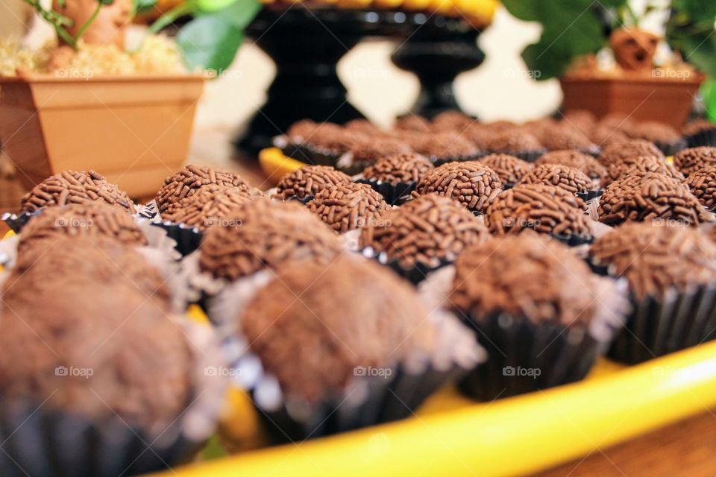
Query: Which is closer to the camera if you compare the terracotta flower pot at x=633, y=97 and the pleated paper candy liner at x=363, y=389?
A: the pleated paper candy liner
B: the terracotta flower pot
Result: A
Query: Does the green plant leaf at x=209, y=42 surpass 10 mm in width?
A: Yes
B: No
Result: A
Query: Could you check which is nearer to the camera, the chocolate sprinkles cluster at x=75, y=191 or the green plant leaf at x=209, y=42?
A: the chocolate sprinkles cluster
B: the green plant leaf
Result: A
